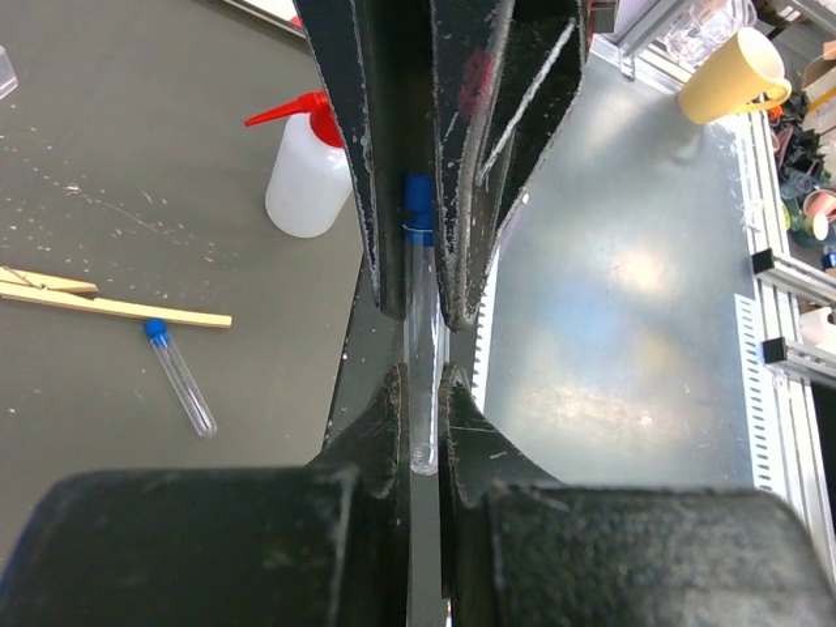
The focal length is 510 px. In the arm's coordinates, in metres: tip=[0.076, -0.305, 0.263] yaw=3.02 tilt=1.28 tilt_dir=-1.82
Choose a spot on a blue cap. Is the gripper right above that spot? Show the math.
Blue cap: at (418, 204)
Going straight down, the gripper lands at: (292, 461)
Error right in the picture ≈ -0.019 m, ignoring height (the point only appears right of the landing spot because of the viewpoint)
Error up in the picture ≈ 0.031 m
Picture right, in the arm's axes = (cos(yaw), sin(yaw)) = (cos(3.02), sin(3.02)) = (-0.993, 0.121)
Picture up, in the arm's axes = (-sin(yaw), cos(yaw)) = (-0.121, -0.993)
Move = error right × picture right + error up × picture up = -0.019 × (-0.993, 0.121) + 0.031 × (-0.121, -0.993) = (0.015, -0.033) m
Goal = tip + move = (0.076, -0.305) + (0.015, -0.033) = (0.091, -0.338) m
Length of the move = √(0.015² + (-0.033)²) = 0.036 m
Lined up (within 0.02 m)? 0.036 ≥ 0.02, so no
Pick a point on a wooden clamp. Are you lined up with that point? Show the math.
Wooden clamp: at (106, 305)
Going straight down, the gripper lands at: (292, 461)
Error right in the picture ≈ -0.134 m
Error up in the picture ≈ 0.091 m
Picture right, in the arm's axes = (cos(yaw), sin(yaw)) = (cos(3.02), sin(3.02)) = (-0.993, 0.121)
Picture up, in the arm's axes = (-sin(yaw), cos(yaw)) = (-0.121, -0.993)
Move = error right × picture right + error up × picture up = -0.134 × (-0.993, 0.121) + 0.091 × (-0.121, -0.993) = (0.122, -0.107) m
Goal = tip + move = (0.076, -0.305) + (0.122, -0.107) = (0.198, -0.412) m
Length of the move = √(0.122² + (-0.107)²) = 0.162 m
Lined up (within 0.02 m)? 0.162 ≥ 0.02, so no
